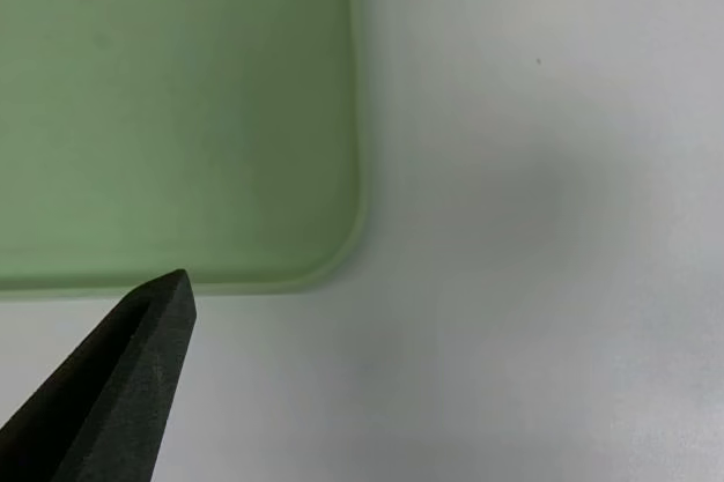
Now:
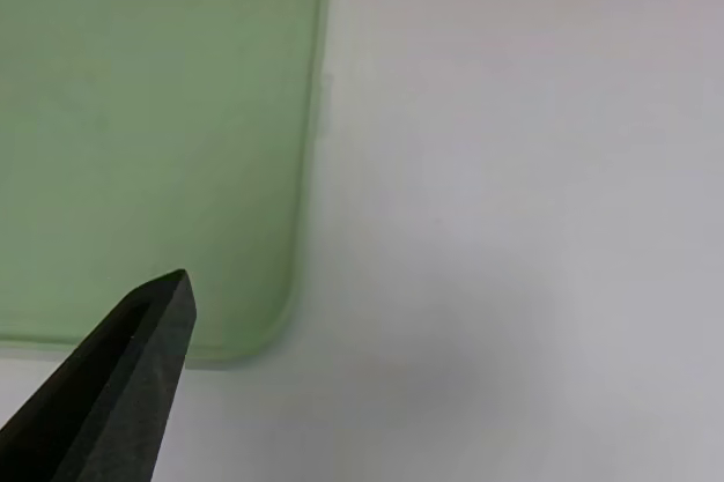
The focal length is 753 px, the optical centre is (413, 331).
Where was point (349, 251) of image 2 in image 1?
[429, 120]
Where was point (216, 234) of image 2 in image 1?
[256, 117]
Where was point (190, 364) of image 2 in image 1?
[256, 288]
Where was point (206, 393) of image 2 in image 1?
[272, 317]
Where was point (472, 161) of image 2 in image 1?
out of view
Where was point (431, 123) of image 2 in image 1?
out of view
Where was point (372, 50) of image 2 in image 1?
out of view
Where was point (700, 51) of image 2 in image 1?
out of view
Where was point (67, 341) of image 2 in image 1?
[111, 275]
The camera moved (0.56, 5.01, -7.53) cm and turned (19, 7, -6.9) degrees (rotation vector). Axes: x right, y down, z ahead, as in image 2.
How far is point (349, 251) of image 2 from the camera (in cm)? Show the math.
Match in image 1: (429, 120)
Lens distortion: small
Corrected for the turn = (429, 120) rotated by (-19, -7, 6.9) degrees = (347, 372)
Shift in y = 372 − 251 = 121 px
Pixels from centre = 372 − 331 = 41 px
Depth = (focal length × move down − pixels from centre × move ahead) ÷ shift = (753 × 5.01 − 41 × (-7.53)) ÷ 121 = (3772.53 − (-308.73)) ÷ 121 = 4081.26 ÷ 121 = 33.7 cm
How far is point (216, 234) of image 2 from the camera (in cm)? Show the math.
Match in image 1: (256, 117)
Lens distortion: small
Corrected for the turn = (256, 117) rotated by (-19, -7, 6.9) degrees = (177, 347)
Shift in y = 347 − 234 = 113 px
Pixels from centre = 347 − 331 = 16 px
Depth = (focal length × move down − pixels from centre × move ahead) ÷ shift = (753 × 5.01 − 16 × (-7.53)) ÷ 113 = (3772.53 − (-120.48)) ÷ 113 = 3893.01 ÷ 113 = 34.5 cm
